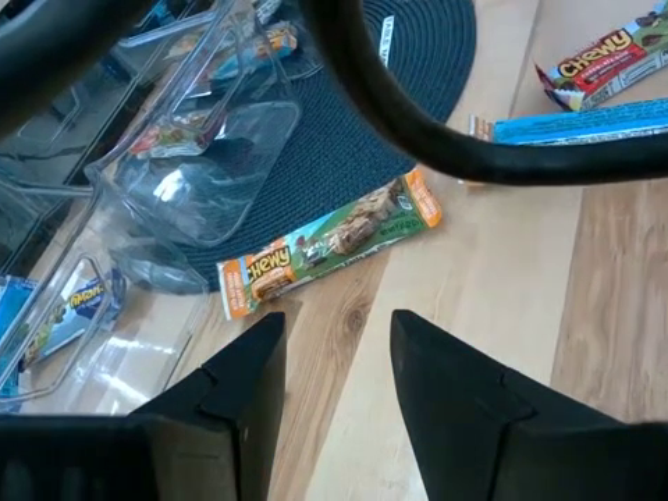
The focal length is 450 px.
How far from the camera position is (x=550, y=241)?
0.709 ft

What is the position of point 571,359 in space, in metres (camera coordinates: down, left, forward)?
(0.044, -0.094, 0.186)

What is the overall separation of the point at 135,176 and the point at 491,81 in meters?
0.230

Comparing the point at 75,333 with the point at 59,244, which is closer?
the point at 75,333

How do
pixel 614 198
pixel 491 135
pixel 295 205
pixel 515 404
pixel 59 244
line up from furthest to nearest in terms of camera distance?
1. pixel 59 244
2. pixel 295 205
3. pixel 491 135
4. pixel 614 198
5. pixel 515 404

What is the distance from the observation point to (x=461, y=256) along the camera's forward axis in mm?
233

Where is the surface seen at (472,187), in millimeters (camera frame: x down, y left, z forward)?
(-34, -75, 253)

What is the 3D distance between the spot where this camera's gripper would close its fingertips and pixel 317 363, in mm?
134

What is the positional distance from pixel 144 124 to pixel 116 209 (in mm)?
58

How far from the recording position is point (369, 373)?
0.221 metres

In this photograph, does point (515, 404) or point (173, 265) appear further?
point (173, 265)

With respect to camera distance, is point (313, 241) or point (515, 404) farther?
point (313, 241)

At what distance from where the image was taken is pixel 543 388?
6.9cm

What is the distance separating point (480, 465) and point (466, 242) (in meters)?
0.180

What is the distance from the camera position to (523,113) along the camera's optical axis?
0.867ft

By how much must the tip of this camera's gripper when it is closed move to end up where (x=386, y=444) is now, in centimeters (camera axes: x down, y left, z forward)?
(6.6, -2.1, 9.0)

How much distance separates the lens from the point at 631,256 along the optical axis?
19.7cm

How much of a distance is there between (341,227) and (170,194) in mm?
152

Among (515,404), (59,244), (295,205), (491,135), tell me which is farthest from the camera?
(59,244)

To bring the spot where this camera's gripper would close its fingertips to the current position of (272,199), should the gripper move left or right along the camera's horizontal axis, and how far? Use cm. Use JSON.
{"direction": "left", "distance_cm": 4.7}

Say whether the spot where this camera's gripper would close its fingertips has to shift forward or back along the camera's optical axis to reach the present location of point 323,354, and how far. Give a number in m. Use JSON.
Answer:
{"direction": "forward", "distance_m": 0.129}

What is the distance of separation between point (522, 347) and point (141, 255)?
0.287m

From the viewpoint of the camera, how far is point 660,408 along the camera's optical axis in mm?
165

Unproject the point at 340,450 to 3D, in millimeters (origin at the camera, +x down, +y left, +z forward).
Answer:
(92, -3, 207)

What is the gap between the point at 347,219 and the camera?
26.0 cm

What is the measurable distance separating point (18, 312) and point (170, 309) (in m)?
0.166

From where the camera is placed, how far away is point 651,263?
192 millimetres
